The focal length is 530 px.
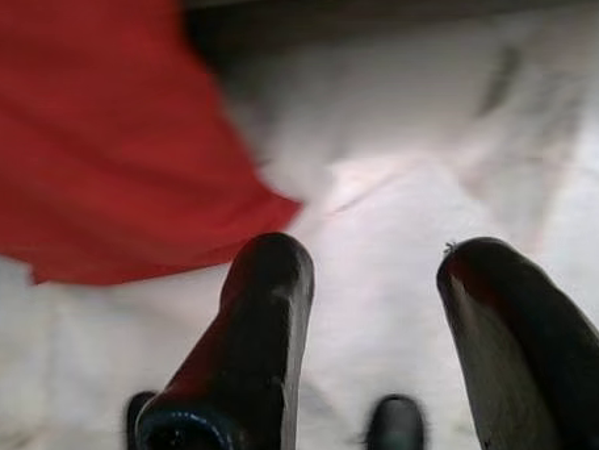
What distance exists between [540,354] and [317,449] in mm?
613

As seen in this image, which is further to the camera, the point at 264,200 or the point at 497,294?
the point at 264,200

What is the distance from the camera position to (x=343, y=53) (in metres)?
0.752

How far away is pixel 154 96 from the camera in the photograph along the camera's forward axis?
0.402m

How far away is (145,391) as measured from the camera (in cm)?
67.9

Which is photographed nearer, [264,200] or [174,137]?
[174,137]

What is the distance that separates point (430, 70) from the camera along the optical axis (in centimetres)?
69.8

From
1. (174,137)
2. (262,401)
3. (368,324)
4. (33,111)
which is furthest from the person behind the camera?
(368,324)

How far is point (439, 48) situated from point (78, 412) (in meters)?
0.688

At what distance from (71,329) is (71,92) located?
1.585 ft

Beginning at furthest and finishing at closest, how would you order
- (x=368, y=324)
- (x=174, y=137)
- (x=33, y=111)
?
(x=368, y=324) → (x=174, y=137) → (x=33, y=111)

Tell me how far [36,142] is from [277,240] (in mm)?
331

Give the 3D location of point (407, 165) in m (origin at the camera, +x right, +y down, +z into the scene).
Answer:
(0.134, -0.075, 0.664)

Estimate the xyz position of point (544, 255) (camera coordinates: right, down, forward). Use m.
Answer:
(0.278, 0.035, 0.607)

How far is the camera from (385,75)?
71.8cm

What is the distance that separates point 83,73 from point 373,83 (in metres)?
0.460

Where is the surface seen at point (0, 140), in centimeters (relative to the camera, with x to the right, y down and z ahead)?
(-20.4, -5.8, 35.5)

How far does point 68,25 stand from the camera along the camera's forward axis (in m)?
0.310

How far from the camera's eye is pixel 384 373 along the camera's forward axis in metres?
0.622

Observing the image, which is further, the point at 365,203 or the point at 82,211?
the point at 365,203

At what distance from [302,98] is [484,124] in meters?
0.246

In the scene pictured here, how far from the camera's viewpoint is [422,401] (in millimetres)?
609

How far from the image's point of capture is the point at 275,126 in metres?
0.737
